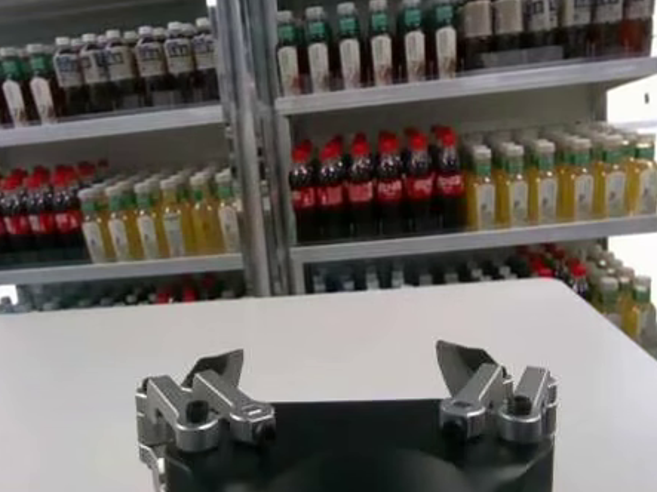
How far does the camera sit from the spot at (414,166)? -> Depth: 114.9 cm.
